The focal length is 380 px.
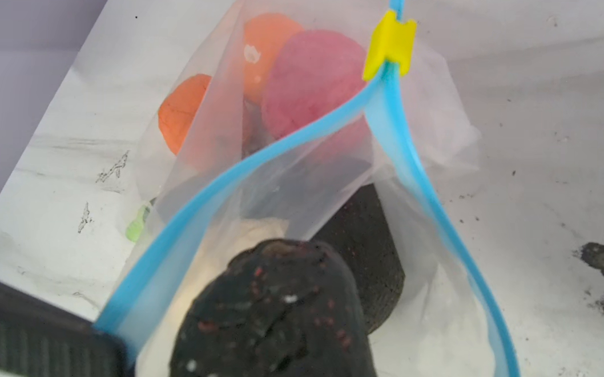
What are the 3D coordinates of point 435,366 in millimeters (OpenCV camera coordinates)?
(66, 84, 194)

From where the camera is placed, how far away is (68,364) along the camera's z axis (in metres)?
0.068

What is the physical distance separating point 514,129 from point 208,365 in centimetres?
19.9

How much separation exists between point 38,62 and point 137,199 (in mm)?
277

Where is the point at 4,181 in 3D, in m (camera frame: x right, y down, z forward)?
(-0.409, -0.009, 0.502)

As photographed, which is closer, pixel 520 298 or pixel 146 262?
pixel 146 262

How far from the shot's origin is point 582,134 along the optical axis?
19.5 cm

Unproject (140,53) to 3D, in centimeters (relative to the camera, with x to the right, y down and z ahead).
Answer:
(-16.7, -12.9, 39.0)

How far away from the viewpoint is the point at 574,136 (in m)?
0.196

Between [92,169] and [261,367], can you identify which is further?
[92,169]

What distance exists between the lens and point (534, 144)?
0.203 meters

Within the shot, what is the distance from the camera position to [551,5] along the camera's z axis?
0.218 metres

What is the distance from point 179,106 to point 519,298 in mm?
228

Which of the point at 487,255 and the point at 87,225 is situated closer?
the point at 487,255

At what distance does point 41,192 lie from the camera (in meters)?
0.411

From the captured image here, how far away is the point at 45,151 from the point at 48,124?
3.5 cm

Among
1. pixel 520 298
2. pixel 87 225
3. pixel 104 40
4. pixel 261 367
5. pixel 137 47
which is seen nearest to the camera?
pixel 261 367

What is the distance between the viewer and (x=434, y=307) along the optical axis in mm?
202

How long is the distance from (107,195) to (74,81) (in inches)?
6.82

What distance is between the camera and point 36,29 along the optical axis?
45.1cm

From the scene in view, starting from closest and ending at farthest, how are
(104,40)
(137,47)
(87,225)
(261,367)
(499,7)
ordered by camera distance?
1. (261,367)
2. (499,7)
3. (87,225)
4. (137,47)
5. (104,40)

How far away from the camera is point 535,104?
0.208 metres

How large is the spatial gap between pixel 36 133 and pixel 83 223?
0.566ft
